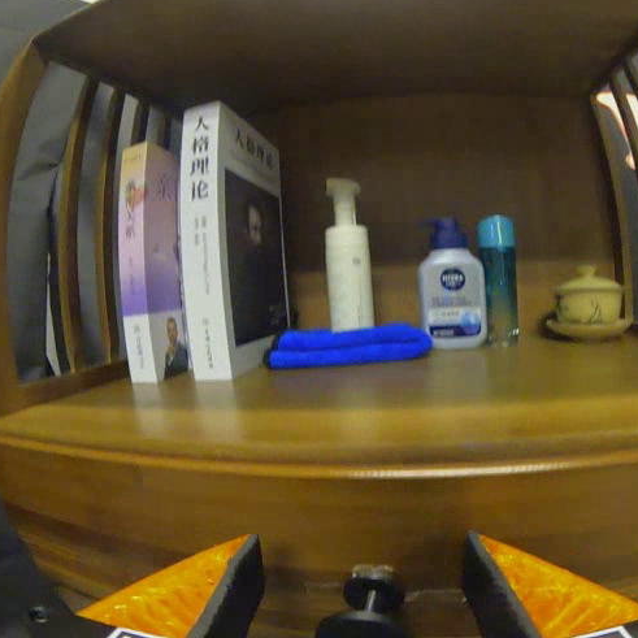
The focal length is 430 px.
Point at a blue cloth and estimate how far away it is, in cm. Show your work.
Location: (393, 342)
Edge pixels: (270, 351), (430, 340)
Apparent span = √((430 - 270)² + (351 - 340)²) = 160 px
Physical span ≈ 13.3 cm
Distance = focal length · physical span / apparent span = 430 · 13.3 / 160 = 35.7 cm
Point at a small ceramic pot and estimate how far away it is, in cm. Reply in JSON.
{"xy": [589, 296], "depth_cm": 36.0}
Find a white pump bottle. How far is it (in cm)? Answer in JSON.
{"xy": [346, 235], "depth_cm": 38.6}
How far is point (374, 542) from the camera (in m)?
0.16
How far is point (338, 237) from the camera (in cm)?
38.7
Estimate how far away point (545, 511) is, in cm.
14.8
